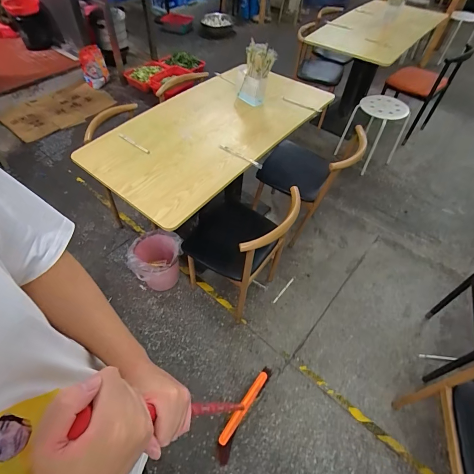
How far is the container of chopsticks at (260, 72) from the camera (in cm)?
135.3
